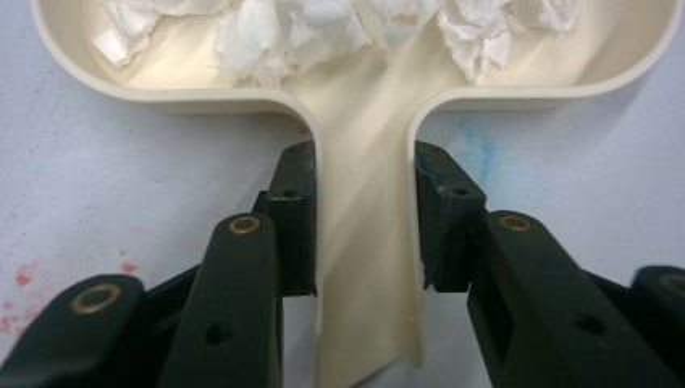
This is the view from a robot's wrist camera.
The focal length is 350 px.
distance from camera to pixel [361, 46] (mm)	97
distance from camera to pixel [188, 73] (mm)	101
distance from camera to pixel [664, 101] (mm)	112
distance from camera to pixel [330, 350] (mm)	95
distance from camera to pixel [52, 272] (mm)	109
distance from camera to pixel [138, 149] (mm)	111
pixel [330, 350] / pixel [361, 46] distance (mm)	84
